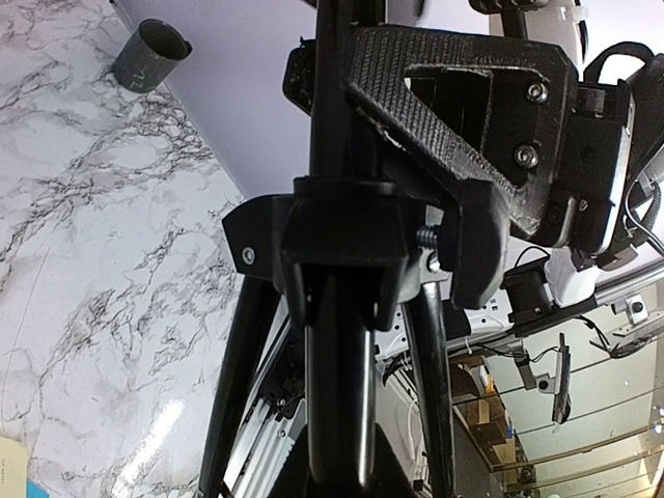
* **pixel (610, 411) z distance from camera:** 2.962 metres
* **pixel (541, 227) z distance from camera:** 0.101 metres
* **pixel (257, 264) z distance from camera:** 0.087 metres
* **pixel (344, 139) z distance from camera:** 0.079 metres
